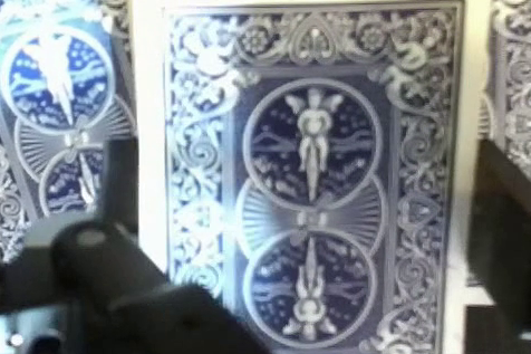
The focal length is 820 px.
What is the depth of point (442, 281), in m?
0.16
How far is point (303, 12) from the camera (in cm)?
14.4
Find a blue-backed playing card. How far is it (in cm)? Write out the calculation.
Position in the image: (308, 73)
Edges: (141, 169), (472, 164)
Apparent span = sqrt((472 - 141)^2 + (169 - 164)^2) = 331 px
Real span ≈ 6.1 cm
Distance from the camera = focal length * real span / apparent span = 820 * 6.1 / 331 = 15.1 cm
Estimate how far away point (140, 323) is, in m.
0.09
